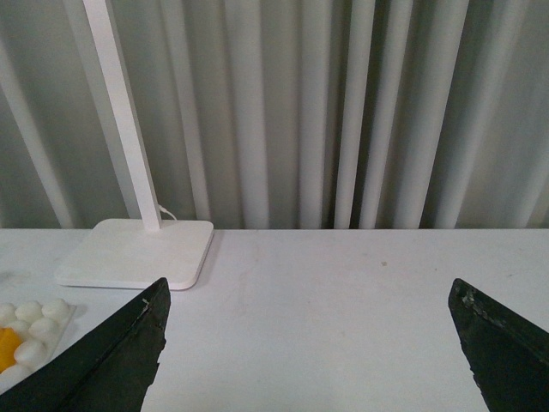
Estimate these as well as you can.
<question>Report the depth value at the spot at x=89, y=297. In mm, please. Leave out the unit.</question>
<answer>463</answer>
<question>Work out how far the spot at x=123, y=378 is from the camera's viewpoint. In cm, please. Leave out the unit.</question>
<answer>7.5</answer>
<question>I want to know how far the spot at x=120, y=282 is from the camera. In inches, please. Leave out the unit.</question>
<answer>18.5</answer>
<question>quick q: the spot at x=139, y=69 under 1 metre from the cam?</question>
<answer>Yes.</answer>
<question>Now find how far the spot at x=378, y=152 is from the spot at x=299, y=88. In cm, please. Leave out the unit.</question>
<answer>16.0</answer>
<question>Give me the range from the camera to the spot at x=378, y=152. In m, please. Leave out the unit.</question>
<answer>0.543</answer>
